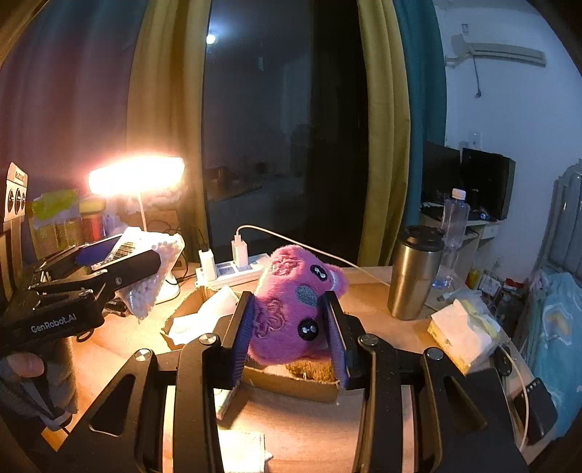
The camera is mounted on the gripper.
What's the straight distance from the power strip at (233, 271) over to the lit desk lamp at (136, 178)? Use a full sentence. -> Between the power strip at (233, 271) and the lit desk lamp at (136, 178), the distance is 29.7 centimetres.
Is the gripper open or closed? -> The gripper is open.
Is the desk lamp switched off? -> No, it's switched on.
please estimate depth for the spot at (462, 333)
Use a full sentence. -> In camera coordinates, the spot at (462, 333) has a depth of 24.0 centimetres.
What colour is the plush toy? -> Pink
